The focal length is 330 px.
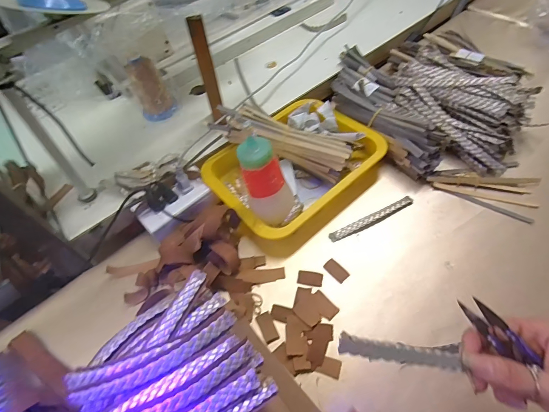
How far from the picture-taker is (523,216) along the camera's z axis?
1.497ft

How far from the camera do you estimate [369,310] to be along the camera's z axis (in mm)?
409

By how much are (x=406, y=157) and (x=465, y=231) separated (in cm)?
13.5

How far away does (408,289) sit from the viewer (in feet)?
1.380

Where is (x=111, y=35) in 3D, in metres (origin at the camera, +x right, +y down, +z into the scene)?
(-0.299, -0.312, 0.604)

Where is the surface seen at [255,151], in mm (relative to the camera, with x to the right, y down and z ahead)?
(-24, -67, 406)

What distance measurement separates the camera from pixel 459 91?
0.505 meters

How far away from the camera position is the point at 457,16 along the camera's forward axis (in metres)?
0.772

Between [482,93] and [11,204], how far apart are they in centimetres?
63.2

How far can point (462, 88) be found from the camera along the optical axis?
502 millimetres

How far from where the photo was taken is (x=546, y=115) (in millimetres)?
619

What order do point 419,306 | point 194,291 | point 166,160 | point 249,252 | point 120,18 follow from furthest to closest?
point 120,18 → point 166,160 → point 249,252 → point 419,306 → point 194,291

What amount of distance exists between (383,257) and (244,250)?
19.4 cm

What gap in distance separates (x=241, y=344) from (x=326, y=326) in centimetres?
15.1

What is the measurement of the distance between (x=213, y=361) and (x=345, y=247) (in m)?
0.251

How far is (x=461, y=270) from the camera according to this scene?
43.1cm

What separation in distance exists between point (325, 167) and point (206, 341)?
0.305 meters

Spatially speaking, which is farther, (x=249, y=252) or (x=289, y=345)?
(x=249, y=252)

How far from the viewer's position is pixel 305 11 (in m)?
0.758

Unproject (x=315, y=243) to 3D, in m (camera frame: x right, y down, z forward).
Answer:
(0.059, 0.053, 0.472)

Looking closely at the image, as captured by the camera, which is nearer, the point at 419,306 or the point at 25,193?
the point at 419,306

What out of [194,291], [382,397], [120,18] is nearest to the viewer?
[194,291]

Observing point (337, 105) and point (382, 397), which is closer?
point (382, 397)
